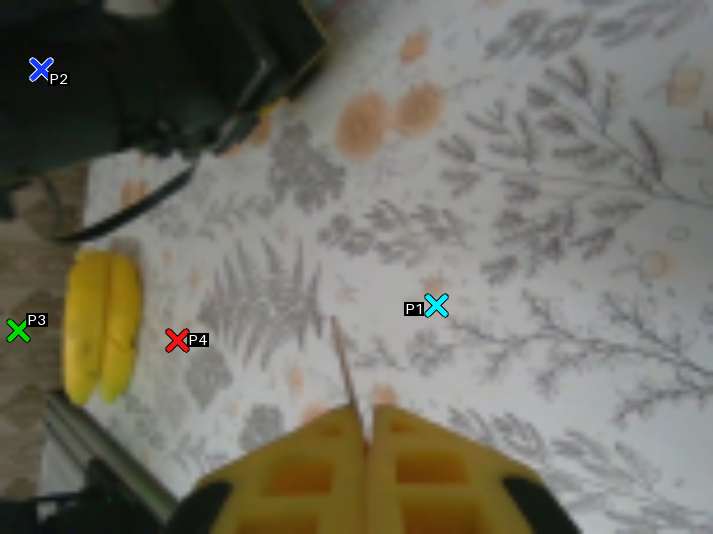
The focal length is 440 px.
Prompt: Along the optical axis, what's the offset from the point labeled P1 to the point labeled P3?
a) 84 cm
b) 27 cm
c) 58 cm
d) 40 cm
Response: d) 40 cm

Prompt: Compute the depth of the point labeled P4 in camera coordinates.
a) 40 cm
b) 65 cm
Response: a) 40 cm

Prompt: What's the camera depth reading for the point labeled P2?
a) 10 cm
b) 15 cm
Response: b) 15 cm

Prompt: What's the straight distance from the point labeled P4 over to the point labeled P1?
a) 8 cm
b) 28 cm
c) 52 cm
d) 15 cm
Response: b) 28 cm

